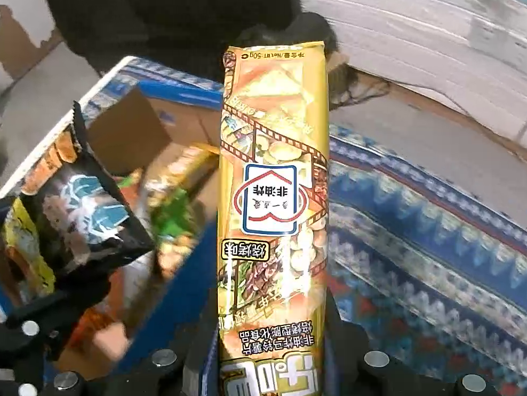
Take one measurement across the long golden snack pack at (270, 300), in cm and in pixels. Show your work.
Physical size: about 3.1 cm
Edge pixels: (218, 299), (324, 302)
Size in the image = sqrt((324 - 218)^2 + (302 - 299)^2) = 106 px
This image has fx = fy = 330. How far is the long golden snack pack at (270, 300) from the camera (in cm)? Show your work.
Distance from the camera = focal length * physical size / size in the image = 330 * 3.1 / 106 = 9.7 cm
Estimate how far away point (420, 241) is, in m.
0.30
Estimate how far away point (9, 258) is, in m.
0.13
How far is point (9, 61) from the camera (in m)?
1.61
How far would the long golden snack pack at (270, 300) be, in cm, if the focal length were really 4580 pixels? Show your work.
Distance from the camera = focal length * physical size / size in the image = 4580 * 3.1 / 106 = 133.9 cm
